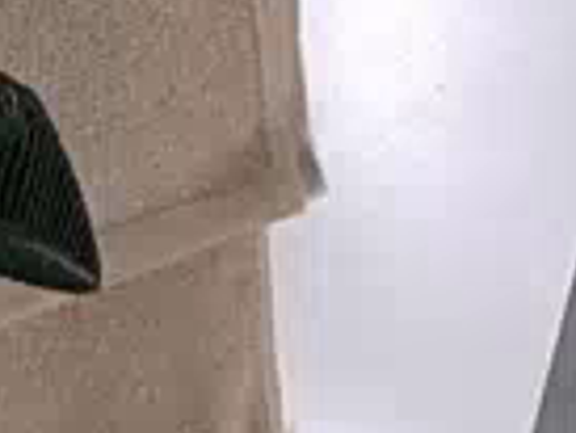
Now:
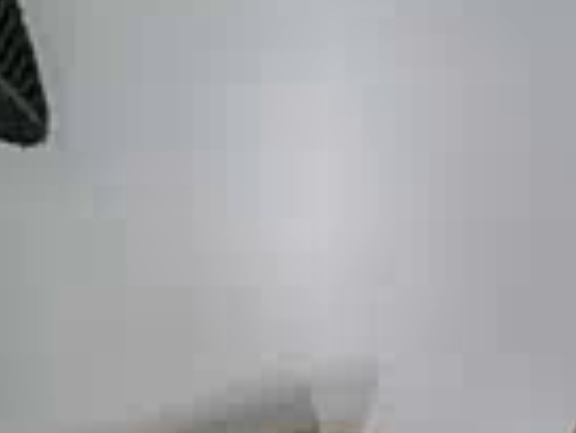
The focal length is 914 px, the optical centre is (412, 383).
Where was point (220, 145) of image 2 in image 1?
out of view
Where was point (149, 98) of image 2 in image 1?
out of view
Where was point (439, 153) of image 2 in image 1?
out of view
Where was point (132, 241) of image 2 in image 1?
out of view
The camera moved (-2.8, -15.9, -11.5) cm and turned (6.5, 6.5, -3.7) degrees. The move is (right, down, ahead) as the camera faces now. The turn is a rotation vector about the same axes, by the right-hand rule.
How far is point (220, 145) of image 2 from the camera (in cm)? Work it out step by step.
Same point in image 1: out of view, so can't triangulate
Depth ≈ 27.4 cm
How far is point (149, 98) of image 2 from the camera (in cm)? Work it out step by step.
Same point in image 1: out of view, so can't triangulate
Depth ≈ 25.0 cm
